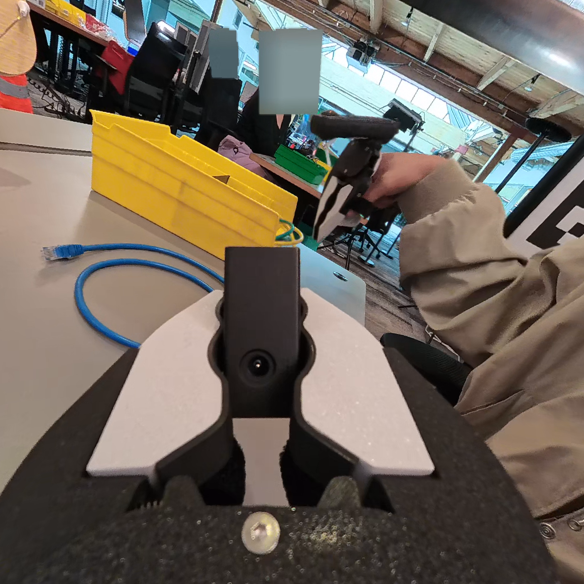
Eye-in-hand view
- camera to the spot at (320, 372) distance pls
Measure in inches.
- approx. 3.3 inches
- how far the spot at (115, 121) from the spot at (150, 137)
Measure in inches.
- approx. 4.0 inches
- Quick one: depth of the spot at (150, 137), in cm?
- approx. 54.1 centimetres
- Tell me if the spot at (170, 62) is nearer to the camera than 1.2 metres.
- no
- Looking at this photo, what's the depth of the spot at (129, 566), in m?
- approx. 0.040 metres
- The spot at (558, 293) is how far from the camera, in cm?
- approx. 37.8 centimetres
